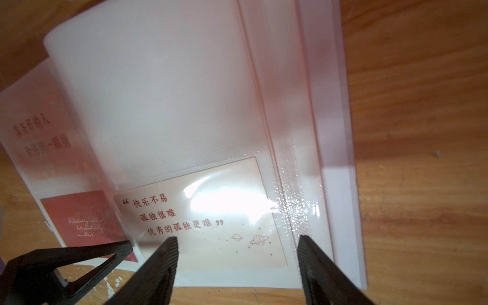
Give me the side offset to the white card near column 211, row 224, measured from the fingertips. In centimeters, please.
Close to 2.7 cm left.
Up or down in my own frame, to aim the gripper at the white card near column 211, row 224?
In gripper coordinates, the vertical direction toward the white card near column 211, row 224 is down.
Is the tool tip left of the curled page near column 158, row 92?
No
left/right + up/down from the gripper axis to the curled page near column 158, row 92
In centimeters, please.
Move the gripper 6.3 cm left and 6.6 cm up.
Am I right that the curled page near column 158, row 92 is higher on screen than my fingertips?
Yes.
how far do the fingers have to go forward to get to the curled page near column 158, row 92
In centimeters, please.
7.3 cm in the pointing direction.
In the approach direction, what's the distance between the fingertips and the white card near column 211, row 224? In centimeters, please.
5.2 cm ahead.
